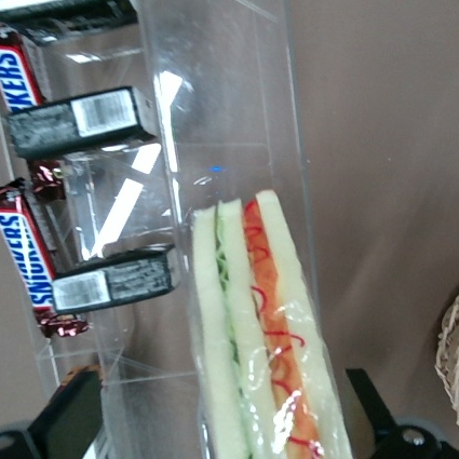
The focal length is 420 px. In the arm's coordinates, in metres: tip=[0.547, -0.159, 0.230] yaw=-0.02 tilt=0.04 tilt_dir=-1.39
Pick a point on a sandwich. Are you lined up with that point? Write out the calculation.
Sandwich: pixel (274, 418)
Spot straight below the gripper: (229, 342)
Gap right in the image ~ 0.018 m
Gap up in the image ~ -0.021 m
Image right, in the arm's axes = (cos(yaw), sin(yaw)) = (cos(-0.02), sin(-0.02)) = (1.000, -0.020)
Image up, in the arm's axes = (-sin(yaw), cos(yaw)) = (0.020, 1.000)
Move = gap right * image right + gap up * image up = 0.018 * (1.000, -0.020) + (-0.021) * (0.020, 1.000) = (0.018, -0.021) m
Target = tip + move = (0.547, -0.159) + (0.018, -0.021) = (0.565, -0.180) m
Distance to move = sqrt(0.018**2 + (-0.021)**2) = 0.028 m
Lined up (within 0.02 m)? 0.028 >= 0.02, so no
